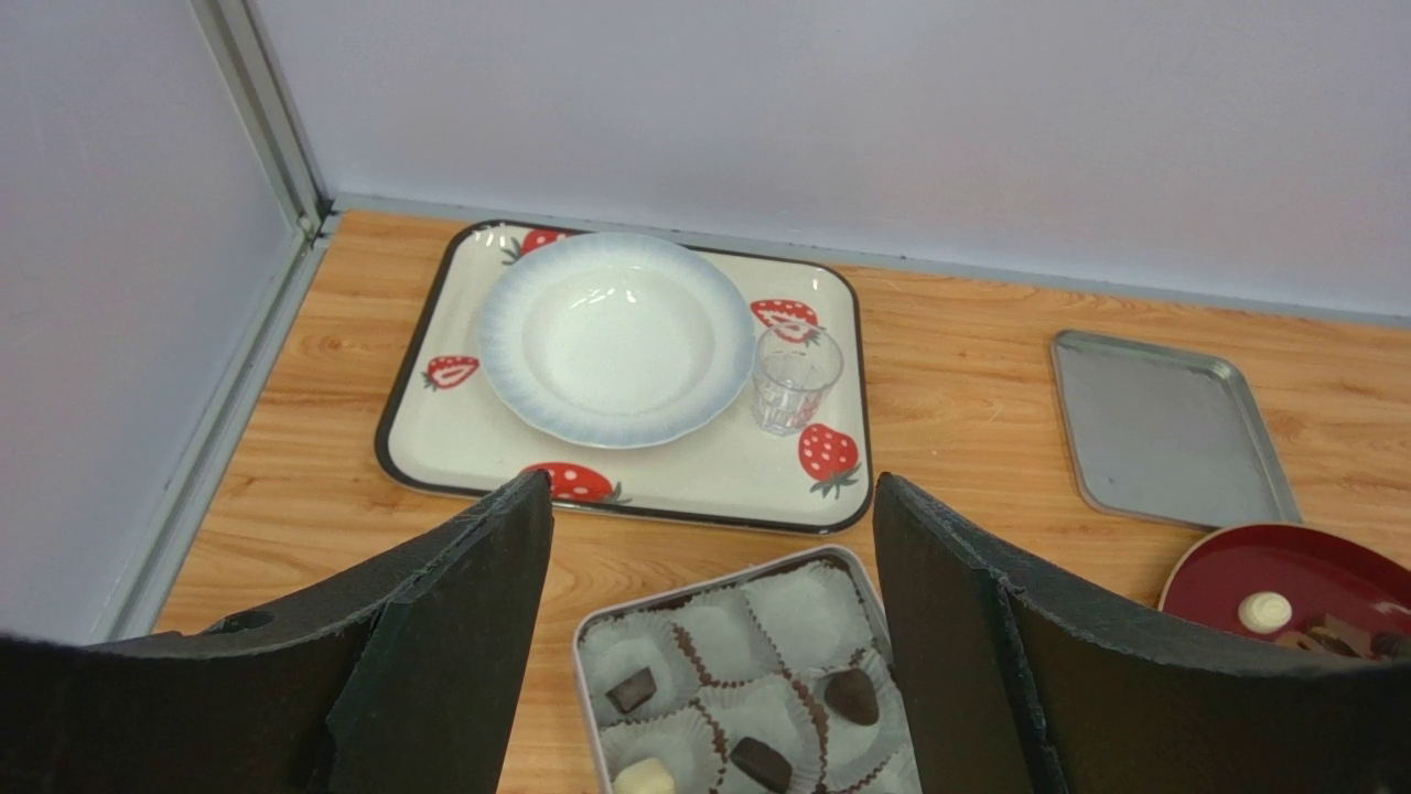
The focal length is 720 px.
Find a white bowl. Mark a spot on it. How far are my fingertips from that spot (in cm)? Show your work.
Where the fingertips would meet: at (712, 495), depth ≈ 14.9 cm
White bowl: at (614, 329), depth ≈ 57.5 cm
Forward = object depth - fingertip depth = 57.5 - 14.9 = 42.6 cm
Right of the fingertips ≈ -8.0 cm
Down from the fingertips ≈ -7.9 cm
Total distance = √(forward² + right² + down²) = √(42.6² + (-8.0)² + (-7.9)²) = 44.1 cm
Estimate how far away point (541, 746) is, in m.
0.414
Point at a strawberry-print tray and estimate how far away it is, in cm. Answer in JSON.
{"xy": [732, 475], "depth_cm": 53.1}
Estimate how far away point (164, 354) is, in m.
0.494
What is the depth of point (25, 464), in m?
0.391
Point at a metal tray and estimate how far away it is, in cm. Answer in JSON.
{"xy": [1177, 464], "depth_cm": 59.7}
